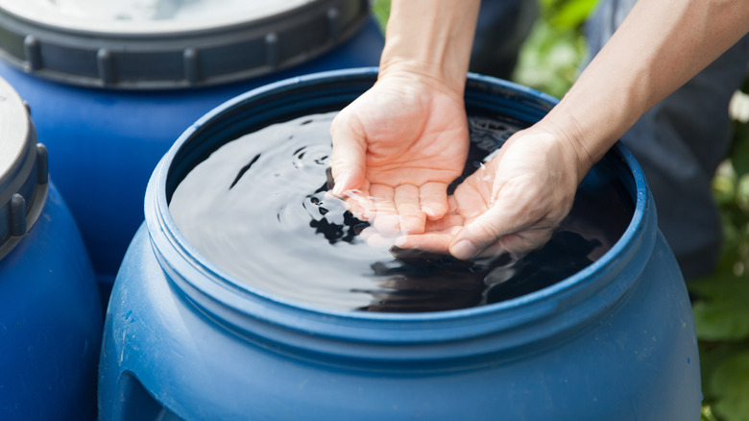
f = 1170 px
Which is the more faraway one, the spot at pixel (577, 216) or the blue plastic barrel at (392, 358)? The spot at pixel (577, 216) is further.
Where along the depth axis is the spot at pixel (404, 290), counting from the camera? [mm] 1054 mm, roughly.
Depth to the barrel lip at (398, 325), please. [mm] The depth is 908 mm.
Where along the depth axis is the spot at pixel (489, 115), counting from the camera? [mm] Somewhere near 1305 mm.
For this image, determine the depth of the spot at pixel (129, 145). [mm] It's roughly 1313 mm from the lens.
